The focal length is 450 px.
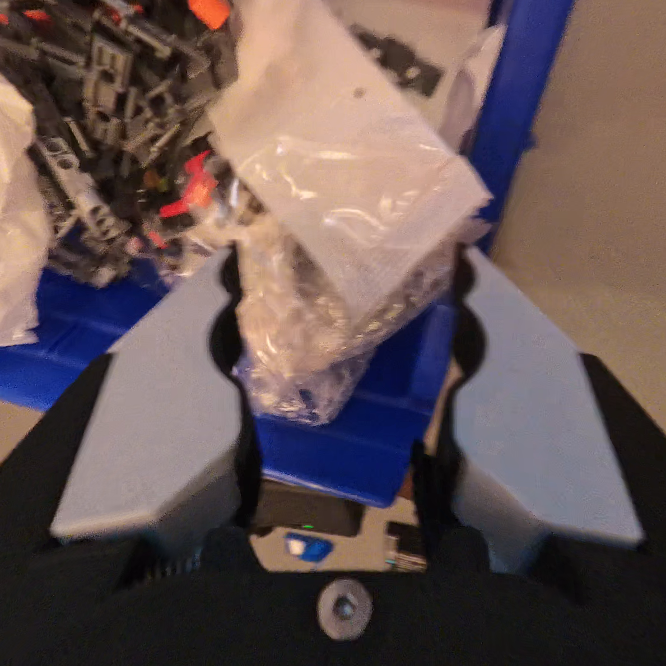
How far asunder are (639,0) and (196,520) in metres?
0.204

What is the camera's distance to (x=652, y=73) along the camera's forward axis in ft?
0.511

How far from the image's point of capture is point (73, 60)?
144 mm

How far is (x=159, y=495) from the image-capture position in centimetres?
6.7

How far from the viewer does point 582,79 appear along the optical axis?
0.163m

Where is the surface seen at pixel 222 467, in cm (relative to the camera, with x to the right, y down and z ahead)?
(-1.7, 2.0, 7.1)

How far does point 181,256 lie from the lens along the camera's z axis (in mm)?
193

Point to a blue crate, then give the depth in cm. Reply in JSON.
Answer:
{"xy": [544, 37], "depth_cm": 11.7}

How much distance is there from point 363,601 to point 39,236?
19.7 centimetres

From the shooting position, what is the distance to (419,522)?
302mm

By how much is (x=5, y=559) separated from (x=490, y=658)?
0.194ft

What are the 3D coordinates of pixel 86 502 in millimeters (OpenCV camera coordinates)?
(-35, 23, 67)

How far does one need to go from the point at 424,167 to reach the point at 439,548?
105 mm

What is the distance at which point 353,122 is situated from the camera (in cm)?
12.9

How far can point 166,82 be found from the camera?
0.453 ft
